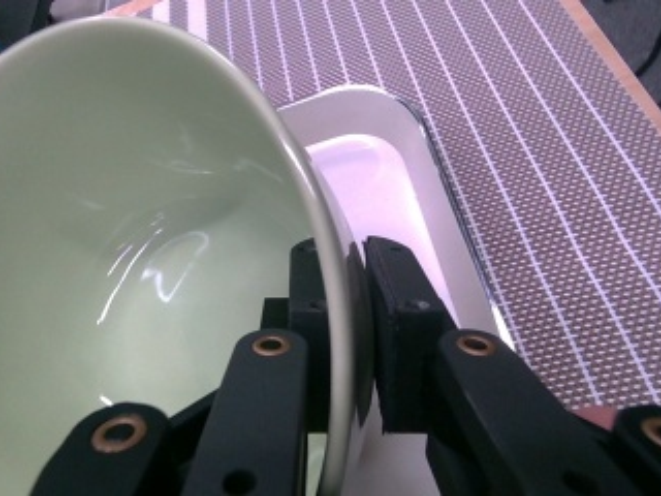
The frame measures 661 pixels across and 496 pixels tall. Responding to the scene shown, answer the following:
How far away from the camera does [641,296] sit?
0.127 metres

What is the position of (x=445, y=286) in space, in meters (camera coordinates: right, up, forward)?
(0.035, -0.012, 0.140)

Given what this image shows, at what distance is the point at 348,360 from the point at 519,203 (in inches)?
4.02

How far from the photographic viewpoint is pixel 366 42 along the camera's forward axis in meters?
0.199

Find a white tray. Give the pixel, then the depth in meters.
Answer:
(389, 184), 0.161 meters

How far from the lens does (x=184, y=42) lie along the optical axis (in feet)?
0.264

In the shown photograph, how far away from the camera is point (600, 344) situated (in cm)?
12.4

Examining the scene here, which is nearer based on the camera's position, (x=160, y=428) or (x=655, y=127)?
(x=160, y=428)

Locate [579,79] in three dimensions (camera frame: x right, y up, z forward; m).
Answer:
(0.089, 0.060, 0.163)

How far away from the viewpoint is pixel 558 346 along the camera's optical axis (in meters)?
0.127

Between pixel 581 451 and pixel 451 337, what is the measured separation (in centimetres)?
2.5

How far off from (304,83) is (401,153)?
0.064 metres

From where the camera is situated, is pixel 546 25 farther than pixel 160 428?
Yes

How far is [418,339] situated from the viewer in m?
0.074

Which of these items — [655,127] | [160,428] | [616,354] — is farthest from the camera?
[655,127]

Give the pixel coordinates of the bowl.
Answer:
[81,259]

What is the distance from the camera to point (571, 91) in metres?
0.162

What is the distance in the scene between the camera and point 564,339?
0.416 ft

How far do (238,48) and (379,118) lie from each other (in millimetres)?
99
